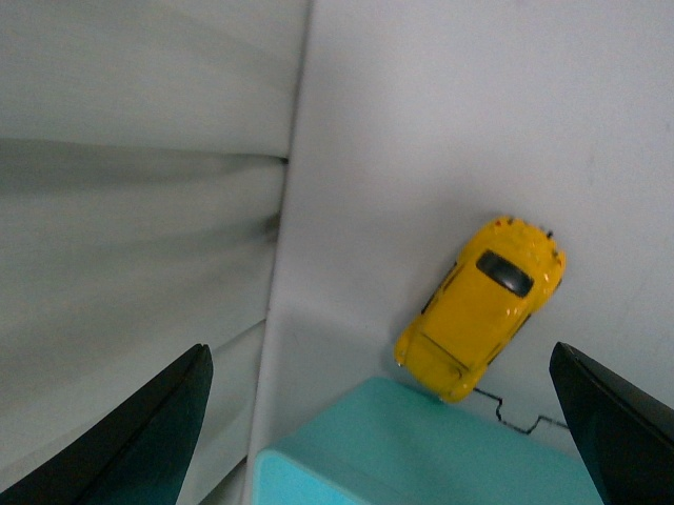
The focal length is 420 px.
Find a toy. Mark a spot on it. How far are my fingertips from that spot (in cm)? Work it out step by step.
Where the fingertips would meet: at (373, 347), depth ≈ 10.2 cm
Toy: at (482, 306), depth ≈ 19.2 cm
Ahead = object depth − fingertip depth = 19.2 − 10.2 = 9.0 cm
Right of the fingertips ≈ 5.8 cm
Down from the fingertips ≈ 0.1 cm
Total distance = √(ahead² + right² + down²) = √(9.0² + 5.8² + 0.1²) = 10.7 cm
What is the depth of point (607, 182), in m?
0.20
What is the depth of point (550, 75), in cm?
20.1
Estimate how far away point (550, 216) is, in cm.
21.2
